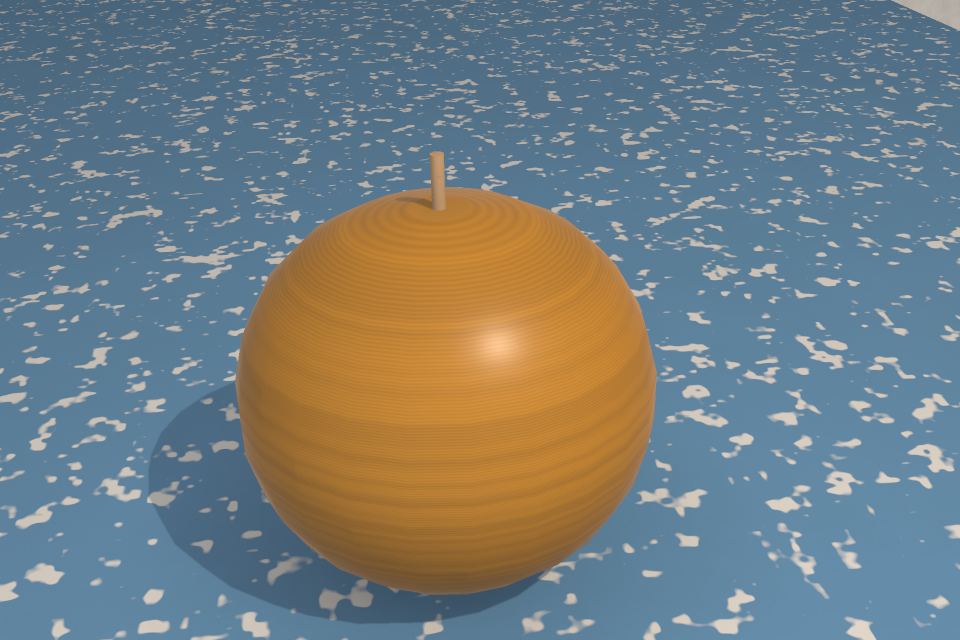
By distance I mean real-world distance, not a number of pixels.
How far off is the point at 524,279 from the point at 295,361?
4.1 centimetres

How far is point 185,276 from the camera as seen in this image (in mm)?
354

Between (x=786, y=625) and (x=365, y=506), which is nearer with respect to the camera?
(x=365, y=506)

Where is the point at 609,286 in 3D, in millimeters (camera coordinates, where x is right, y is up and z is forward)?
(23, 6, 197)

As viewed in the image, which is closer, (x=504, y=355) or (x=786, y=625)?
(x=504, y=355)

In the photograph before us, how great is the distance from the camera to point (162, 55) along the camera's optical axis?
2.027 feet

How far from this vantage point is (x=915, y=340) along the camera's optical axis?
30.4 centimetres

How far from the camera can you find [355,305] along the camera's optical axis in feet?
0.60

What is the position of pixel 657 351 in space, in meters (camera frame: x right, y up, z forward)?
(0.048, -0.009, 0.302)

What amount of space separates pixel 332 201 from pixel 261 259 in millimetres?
54

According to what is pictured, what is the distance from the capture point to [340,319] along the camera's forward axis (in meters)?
0.18

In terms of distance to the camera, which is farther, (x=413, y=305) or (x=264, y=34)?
(x=264, y=34)

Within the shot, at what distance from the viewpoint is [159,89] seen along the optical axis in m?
0.55

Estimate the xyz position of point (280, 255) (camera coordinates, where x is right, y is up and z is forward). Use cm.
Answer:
(-6.6, 2.1, 36.7)

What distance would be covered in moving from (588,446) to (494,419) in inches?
0.73

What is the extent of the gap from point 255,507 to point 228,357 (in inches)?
2.81

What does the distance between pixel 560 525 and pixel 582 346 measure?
31mm

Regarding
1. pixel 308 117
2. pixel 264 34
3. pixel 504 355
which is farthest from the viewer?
pixel 264 34

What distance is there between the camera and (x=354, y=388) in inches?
7.02

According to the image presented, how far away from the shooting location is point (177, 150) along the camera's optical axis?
46.7 centimetres

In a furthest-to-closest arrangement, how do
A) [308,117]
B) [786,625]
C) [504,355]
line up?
[308,117] > [786,625] > [504,355]

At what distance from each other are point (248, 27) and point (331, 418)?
54.6 centimetres

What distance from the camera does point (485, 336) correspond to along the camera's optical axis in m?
0.18
